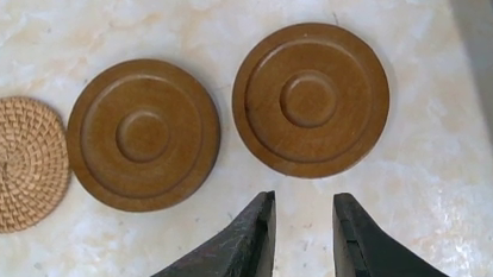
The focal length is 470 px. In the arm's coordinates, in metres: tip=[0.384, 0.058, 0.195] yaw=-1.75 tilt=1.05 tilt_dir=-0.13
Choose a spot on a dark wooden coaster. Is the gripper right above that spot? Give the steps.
Dark wooden coaster: pixel (311, 90)
Spot straight below the gripper: (331, 214)
Offset right in the image: about -0.012 m
Offset up in the image: about 0.085 m
Image right, in the arm's axes = (cos(yaw), sin(yaw)) = (cos(-1.75), sin(-1.75)) = (-0.178, -0.984)
Image up, in the arm's axes = (-sin(yaw), cos(yaw)) = (0.984, -0.178)
Move = offset right * image right + offset up * image up = -0.012 * (-0.178, -0.984) + 0.085 * (0.984, -0.178) = (0.086, -0.003) m
Target = tip + move = (0.384, 0.058) + (0.086, -0.003) = (0.470, 0.055) m
Distance to move = sqrt(0.086^2 + (-0.003)^2) = 0.086 m
Lined up (within 0.02 m)? 0.086 >= 0.02, so no
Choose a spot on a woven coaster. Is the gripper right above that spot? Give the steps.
Woven coaster: pixel (7, 164)
Spot straight below the gripper: (331, 214)
Offset right in the image: about -0.234 m
Offset up in the image: about 0.036 m
Image right, in the arm's axes = (cos(yaw), sin(yaw)) = (cos(-1.75), sin(-1.75)) = (-0.178, -0.984)
Image up, in the arm's axes = (-sin(yaw), cos(yaw)) = (0.984, -0.178)
Move = offset right * image right + offset up * image up = -0.234 * (-0.178, -0.984) + 0.036 * (0.984, -0.178) = (0.077, 0.224) m
Target = tip + move = (0.384, 0.058) + (0.077, 0.224) = (0.461, 0.282) m
Distance to move = sqrt(0.077^2 + 0.224^2) = 0.237 m
Lined up (within 0.02 m)? 0.237 >= 0.02, so no
